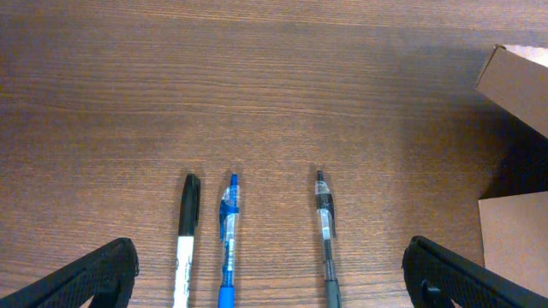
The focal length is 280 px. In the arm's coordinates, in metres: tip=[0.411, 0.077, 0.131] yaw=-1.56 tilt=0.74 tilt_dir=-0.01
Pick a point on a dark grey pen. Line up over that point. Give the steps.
Dark grey pen: at (324, 199)
Going straight down, the gripper lands at: (270, 242)
Error right in the image ~ 0.044 m
Error up in the image ~ 0.035 m
Image right, in the arm's axes = (cos(yaw), sin(yaw)) = (cos(-1.56), sin(-1.56)) = (0.011, -1.000)
Image up, in the arm's axes = (-sin(yaw), cos(yaw)) = (1.000, 0.011)
Move = error right * image right + error up * image up = 0.044 * (0.011, -1.000) + 0.035 * (1.000, 0.011) = (0.035, -0.044) m
New position = tip + move = (0.411, 0.077) + (0.035, -0.044) = (0.446, 0.033) m
Distance to move = sqrt(0.035**2 + (-0.044)**2) = 0.056 m
Lined up before moving (within 0.02 m)? 0.056 >= 0.02, so no
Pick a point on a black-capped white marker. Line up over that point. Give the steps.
Black-capped white marker: at (191, 189)
Going straight down, the gripper lands at: (270, 242)
Error right in the image ~ -0.066 m
Error up in the image ~ 0.042 m
Image right, in the arm's axes = (cos(yaw), sin(yaw)) = (cos(-1.56), sin(-1.56)) = (0.011, -1.000)
Image up, in the arm's axes = (-sin(yaw), cos(yaw)) = (1.000, 0.011)
Move = error right * image right + error up * image up = -0.066 * (0.011, -1.000) + 0.042 * (1.000, 0.011) = (0.041, 0.066) m
New position = tip + move = (0.411, 0.077) + (0.041, 0.066) = (0.452, 0.143) m
Distance to move = sqrt(0.041**2 + 0.066**2) = 0.078 m
Lined up before moving (within 0.02 m)? 0.078 >= 0.02, so no
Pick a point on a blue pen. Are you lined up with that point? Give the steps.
Blue pen: at (229, 210)
Going straight down, the gripper lands at: (270, 242)
Error right in the image ~ -0.034 m
Error up in the image ~ 0.025 m
Image right, in the arm's axes = (cos(yaw), sin(yaw)) = (cos(-1.56), sin(-1.56)) = (0.011, -1.000)
Image up, in the arm's axes = (-sin(yaw), cos(yaw)) = (1.000, 0.011)
Move = error right * image right + error up * image up = -0.034 * (0.011, -1.000) + 0.025 * (1.000, 0.011) = (0.025, 0.034) m
New position = tip + move = (0.411, 0.077) + (0.025, 0.034) = (0.436, 0.111) m
Distance to move = sqrt(0.025**2 + 0.034**2) = 0.042 m
Lined up (within 0.02 m)? 0.042 >= 0.02, so no
